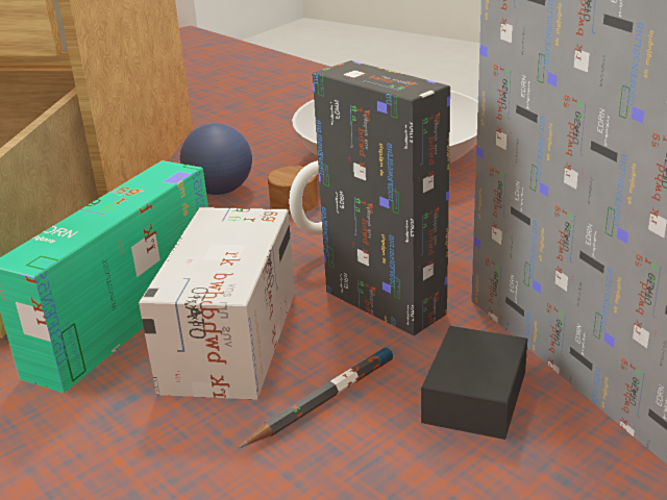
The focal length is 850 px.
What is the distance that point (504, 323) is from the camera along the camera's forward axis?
591mm

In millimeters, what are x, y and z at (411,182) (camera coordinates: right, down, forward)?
(49, -42, 537)

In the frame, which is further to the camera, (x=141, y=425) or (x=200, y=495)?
(x=141, y=425)

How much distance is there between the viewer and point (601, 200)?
46.4cm

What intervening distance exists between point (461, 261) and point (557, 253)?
169 mm

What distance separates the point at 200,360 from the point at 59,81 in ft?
1.209

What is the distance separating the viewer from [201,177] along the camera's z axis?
65.1 cm

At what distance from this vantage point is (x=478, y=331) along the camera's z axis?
544 mm

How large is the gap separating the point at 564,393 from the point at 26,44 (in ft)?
1.567

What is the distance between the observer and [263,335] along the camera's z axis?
1.809 feet

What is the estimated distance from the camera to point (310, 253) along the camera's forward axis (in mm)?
705

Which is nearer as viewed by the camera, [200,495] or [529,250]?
[200,495]

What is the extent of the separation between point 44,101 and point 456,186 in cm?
38.8

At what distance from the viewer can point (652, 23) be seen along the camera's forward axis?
0.398 meters

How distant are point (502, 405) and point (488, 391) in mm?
13

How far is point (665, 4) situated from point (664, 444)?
23.7cm

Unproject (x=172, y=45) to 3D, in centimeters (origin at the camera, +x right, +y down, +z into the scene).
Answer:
(-16.8, -21.4, 90.2)

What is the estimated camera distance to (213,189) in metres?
0.790

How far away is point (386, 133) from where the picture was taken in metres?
0.537

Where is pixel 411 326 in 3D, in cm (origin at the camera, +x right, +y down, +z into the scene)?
(5.4, 5.3, 59.1)
